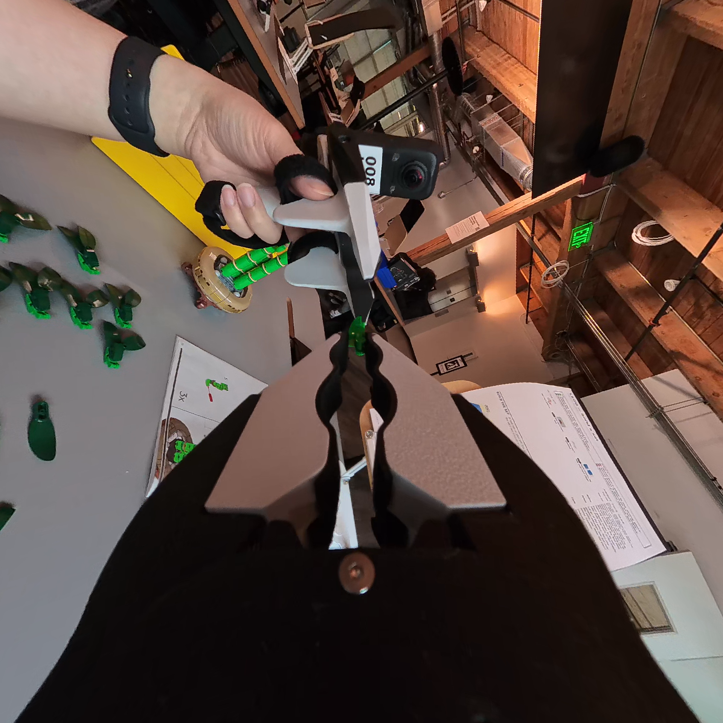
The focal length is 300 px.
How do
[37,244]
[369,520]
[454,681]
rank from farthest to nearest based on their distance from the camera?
1. [369,520]
2. [37,244]
3. [454,681]

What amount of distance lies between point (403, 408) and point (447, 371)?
3424 mm

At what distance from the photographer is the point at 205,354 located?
0.42 meters

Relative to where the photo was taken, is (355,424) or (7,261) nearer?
(7,261)

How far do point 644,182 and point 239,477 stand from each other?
4.33 meters

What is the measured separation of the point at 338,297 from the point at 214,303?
303.4cm

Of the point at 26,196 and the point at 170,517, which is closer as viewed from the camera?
the point at 170,517

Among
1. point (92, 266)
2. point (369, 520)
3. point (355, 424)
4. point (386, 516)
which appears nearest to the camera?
point (92, 266)

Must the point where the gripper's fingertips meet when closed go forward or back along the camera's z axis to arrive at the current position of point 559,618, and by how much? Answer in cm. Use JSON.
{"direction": "back", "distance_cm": 10.8}

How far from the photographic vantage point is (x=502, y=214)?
11.186 feet

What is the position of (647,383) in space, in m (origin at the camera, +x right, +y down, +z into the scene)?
(3.615, 0.274, 3.839)

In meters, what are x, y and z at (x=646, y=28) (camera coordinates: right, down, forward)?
(2.067, -2.411, 2.198)

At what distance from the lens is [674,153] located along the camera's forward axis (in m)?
2.74

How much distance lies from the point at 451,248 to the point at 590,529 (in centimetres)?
367.3

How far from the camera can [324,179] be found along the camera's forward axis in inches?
7.64

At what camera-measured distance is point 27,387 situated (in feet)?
0.78

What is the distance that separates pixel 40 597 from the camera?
20.5 cm

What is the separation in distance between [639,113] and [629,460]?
3.57 meters

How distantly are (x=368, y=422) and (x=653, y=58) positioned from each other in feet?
12.50

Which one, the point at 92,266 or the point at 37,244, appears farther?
the point at 92,266

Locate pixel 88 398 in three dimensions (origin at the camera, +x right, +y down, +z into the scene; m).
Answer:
(-0.247, 0.034, 0.275)

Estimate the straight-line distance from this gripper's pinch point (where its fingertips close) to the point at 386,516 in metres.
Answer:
0.38

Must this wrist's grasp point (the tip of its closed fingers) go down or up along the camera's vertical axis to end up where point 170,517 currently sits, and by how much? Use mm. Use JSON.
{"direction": "down", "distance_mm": 45}

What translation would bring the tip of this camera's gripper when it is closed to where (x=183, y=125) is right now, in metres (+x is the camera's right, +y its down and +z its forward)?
(-0.120, -0.148, 0.055)

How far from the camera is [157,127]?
0.685 feet

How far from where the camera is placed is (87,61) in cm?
18.8

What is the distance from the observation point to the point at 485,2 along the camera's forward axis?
440.2 cm
